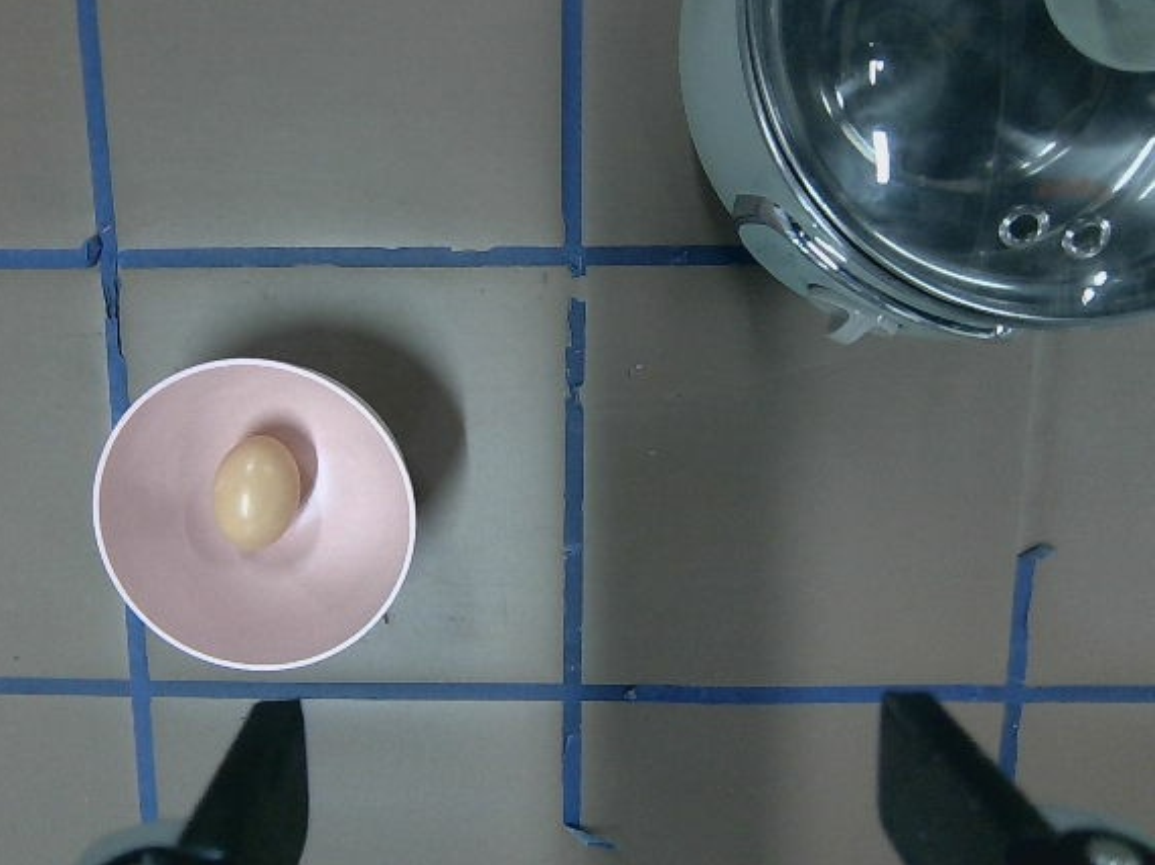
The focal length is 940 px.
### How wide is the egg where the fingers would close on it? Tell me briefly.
It's about 0.049 m across.

